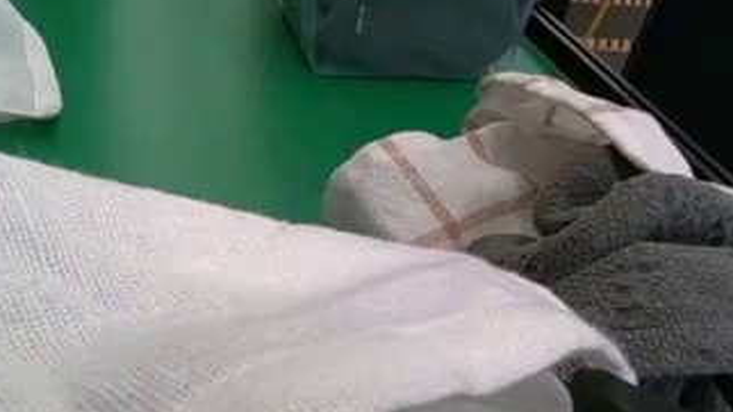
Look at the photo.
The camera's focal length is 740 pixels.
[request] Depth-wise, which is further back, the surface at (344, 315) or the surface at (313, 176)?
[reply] the surface at (313, 176)
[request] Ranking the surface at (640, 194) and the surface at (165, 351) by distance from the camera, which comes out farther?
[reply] the surface at (640, 194)
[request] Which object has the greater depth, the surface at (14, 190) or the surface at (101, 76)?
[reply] the surface at (101, 76)
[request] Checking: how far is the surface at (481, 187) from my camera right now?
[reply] 33.4 centimetres
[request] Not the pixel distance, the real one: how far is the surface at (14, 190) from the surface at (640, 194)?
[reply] 17.7 centimetres
